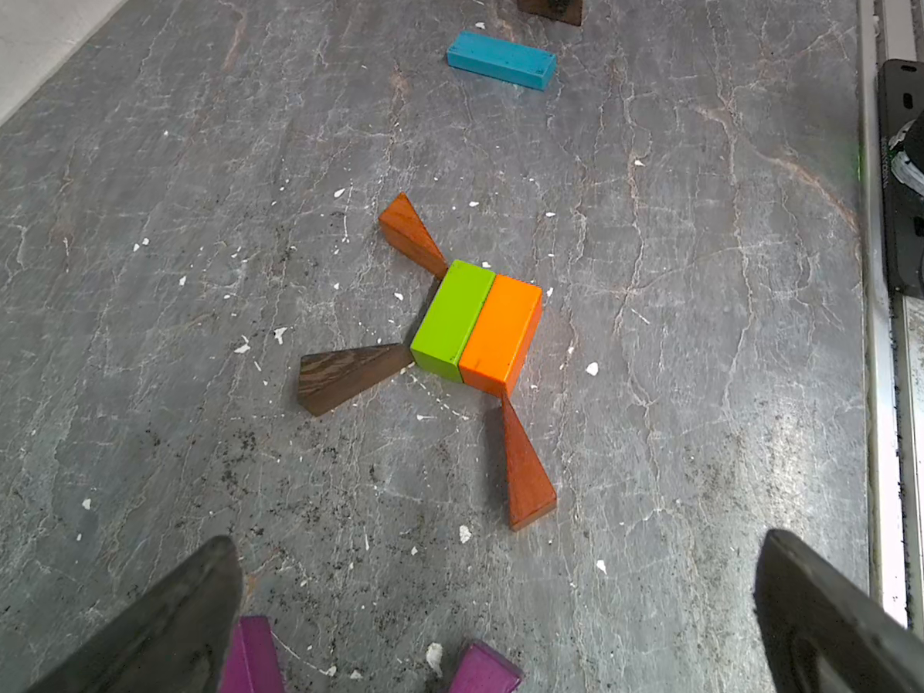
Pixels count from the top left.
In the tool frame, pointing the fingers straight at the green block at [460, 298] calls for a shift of 2.2 cm left and 6.3 cm down.
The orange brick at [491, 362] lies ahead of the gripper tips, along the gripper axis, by 17.4 cm.
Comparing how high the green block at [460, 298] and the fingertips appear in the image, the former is higher.
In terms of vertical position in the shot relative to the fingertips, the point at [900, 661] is further down.
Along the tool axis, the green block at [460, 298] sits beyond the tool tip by 20.7 cm.
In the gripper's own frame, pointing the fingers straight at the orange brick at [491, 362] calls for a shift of 0.4 cm left and 8.2 cm down.
